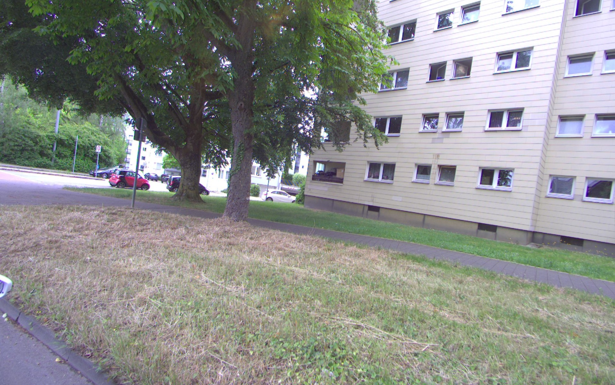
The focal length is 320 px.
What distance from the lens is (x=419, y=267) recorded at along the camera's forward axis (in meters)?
6.15

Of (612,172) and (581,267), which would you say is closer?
(581,267)

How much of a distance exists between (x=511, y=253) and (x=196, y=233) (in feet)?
32.4

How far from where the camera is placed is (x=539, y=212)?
576 inches

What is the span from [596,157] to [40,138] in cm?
4665

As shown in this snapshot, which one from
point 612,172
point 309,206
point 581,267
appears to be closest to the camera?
point 581,267

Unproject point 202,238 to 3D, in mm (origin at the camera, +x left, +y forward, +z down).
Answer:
(2051, 6124, 694)

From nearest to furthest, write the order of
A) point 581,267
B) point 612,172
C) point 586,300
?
point 586,300, point 581,267, point 612,172

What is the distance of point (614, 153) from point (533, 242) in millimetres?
4644

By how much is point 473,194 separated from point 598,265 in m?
5.49

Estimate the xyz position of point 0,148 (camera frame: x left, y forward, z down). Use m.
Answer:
(31.62, 32.42, -5.19)

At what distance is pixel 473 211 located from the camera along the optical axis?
15.1m

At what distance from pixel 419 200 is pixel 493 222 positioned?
143 inches

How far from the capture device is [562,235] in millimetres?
14016

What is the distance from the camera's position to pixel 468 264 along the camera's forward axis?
7.13 metres

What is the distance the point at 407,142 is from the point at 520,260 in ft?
32.7

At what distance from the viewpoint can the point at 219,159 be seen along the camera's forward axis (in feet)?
69.7

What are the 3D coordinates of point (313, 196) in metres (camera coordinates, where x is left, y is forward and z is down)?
(-0.29, 22.10, -0.31)

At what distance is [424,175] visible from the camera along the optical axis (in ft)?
56.0

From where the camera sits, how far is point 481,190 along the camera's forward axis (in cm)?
1495

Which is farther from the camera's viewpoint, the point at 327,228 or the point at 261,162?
the point at 261,162

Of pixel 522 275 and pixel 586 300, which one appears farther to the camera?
pixel 522 275

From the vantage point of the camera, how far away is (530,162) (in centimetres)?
1373
